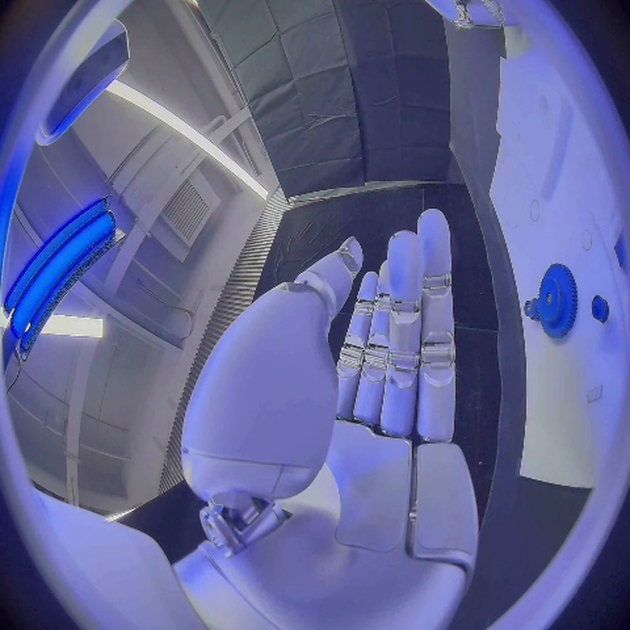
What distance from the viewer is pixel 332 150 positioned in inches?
38.29

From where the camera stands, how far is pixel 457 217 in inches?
32.87

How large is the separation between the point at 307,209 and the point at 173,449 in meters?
2.03

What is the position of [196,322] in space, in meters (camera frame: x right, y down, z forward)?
(-1.195, 0.044, 1.507)

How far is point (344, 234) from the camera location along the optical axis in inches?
42.19

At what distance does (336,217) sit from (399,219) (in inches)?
16.95

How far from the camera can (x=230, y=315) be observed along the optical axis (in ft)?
4.48

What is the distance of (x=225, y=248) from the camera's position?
1710mm

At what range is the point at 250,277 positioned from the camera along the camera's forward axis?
4.673ft

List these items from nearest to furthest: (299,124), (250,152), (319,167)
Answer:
(299,124), (319,167), (250,152)

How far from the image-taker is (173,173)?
1.11 m

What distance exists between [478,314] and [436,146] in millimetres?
859

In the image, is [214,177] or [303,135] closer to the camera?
[303,135]

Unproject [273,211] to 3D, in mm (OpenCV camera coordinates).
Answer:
(-462, -865, 1691)

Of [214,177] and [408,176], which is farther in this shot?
[214,177]

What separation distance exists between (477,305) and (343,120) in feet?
3.56

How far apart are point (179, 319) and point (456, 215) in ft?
7.65

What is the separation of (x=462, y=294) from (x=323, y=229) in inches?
36.00

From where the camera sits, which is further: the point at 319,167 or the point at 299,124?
the point at 319,167

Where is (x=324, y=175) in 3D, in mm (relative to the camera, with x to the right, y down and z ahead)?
(46, -818, 1139)

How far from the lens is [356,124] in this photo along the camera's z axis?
803 mm

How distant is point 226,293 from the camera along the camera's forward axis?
4.981 ft

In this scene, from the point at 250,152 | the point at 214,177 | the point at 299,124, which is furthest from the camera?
the point at 250,152
